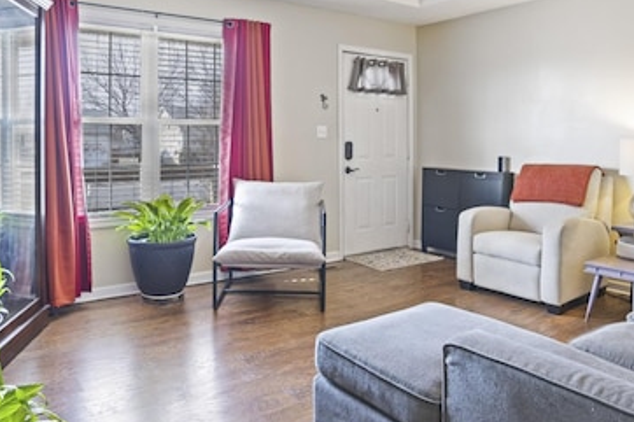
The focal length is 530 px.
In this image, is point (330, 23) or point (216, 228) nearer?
point (216, 228)

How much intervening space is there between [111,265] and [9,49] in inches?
64.7

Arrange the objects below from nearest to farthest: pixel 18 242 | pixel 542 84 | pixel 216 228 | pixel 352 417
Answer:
pixel 352 417 < pixel 18 242 < pixel 216 228 < pixel 542 84

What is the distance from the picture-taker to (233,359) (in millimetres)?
2915

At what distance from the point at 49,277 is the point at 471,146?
3.86 metres

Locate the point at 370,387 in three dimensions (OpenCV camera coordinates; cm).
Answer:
(17, 57, 182)

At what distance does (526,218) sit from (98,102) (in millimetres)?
3414

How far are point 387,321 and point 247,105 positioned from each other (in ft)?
8.71

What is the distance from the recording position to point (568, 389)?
52.2 inches

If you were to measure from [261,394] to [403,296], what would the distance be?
1.76 meters

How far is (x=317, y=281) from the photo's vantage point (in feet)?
14.6

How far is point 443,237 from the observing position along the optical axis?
5.29 meters

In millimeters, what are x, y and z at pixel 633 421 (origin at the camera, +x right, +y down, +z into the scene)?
(674, 442, 1227)

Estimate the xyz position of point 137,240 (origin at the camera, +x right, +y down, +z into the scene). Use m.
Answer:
(-1.26, 0.20, 3.73)

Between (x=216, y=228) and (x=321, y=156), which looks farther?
(x=321, y=156)

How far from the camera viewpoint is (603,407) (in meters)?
1.27

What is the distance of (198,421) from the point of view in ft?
7.60

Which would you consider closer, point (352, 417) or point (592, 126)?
point (352, 417)

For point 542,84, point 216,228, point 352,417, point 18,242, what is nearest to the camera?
point 352,417

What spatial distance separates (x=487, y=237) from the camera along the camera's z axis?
4.12 metres

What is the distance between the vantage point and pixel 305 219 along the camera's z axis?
4036 mm

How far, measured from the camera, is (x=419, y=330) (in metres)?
2.01

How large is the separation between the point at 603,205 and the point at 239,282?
2882 mm
